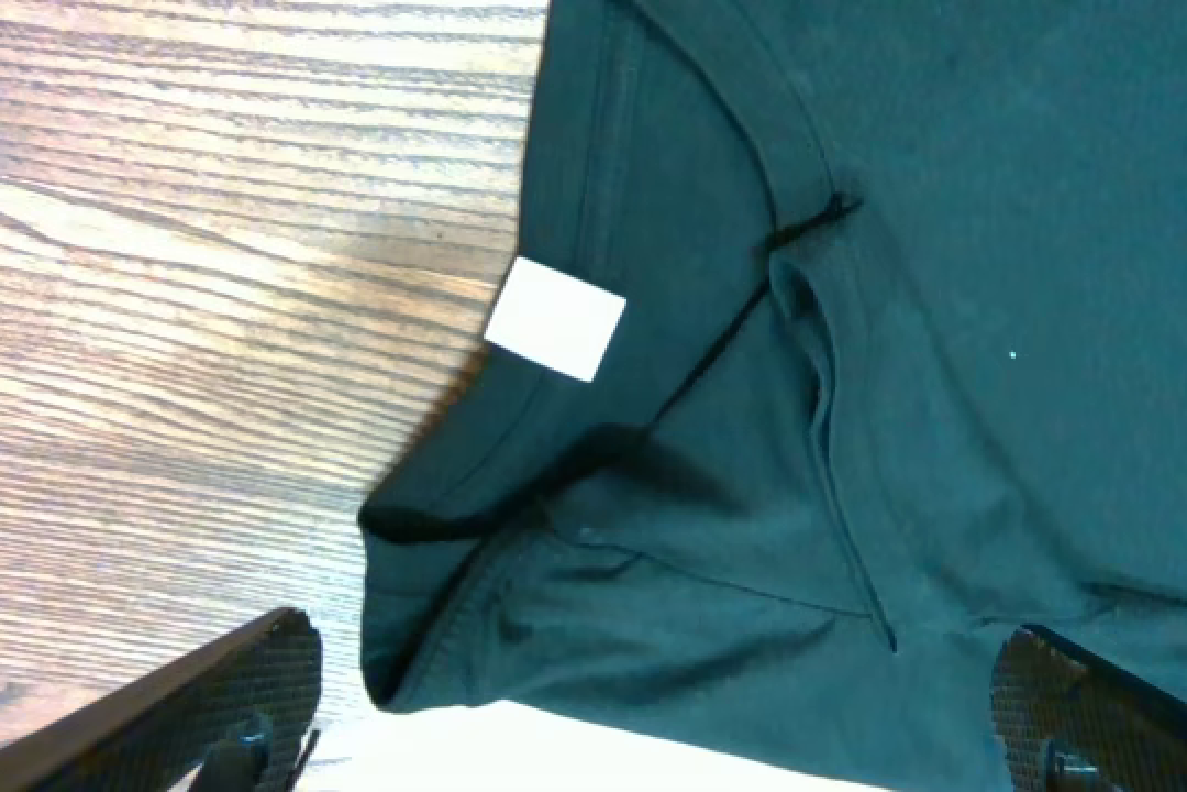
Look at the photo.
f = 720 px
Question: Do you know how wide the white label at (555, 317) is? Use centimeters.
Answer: Something like 3.5 cm.

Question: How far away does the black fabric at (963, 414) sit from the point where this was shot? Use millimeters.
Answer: Approximately 239 mm.

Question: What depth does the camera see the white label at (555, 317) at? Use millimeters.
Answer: Looks like 216 mm.

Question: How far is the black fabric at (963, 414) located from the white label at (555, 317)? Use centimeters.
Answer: Looks like 13.8 cm.

